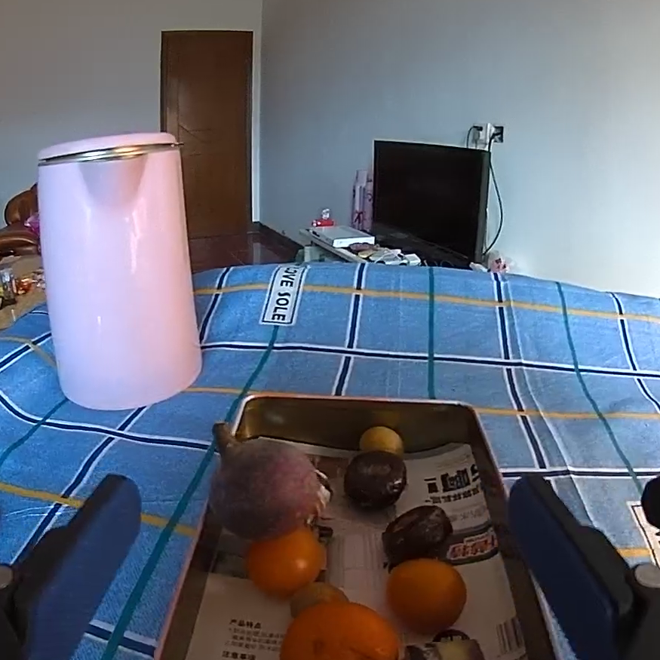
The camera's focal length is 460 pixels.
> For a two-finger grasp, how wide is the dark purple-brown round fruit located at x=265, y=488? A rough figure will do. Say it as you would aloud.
Five centimetres
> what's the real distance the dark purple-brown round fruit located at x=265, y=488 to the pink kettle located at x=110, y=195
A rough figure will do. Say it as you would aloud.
Twenty-three centimetres
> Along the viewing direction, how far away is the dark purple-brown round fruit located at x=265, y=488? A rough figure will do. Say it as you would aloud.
Eighteen centimetres
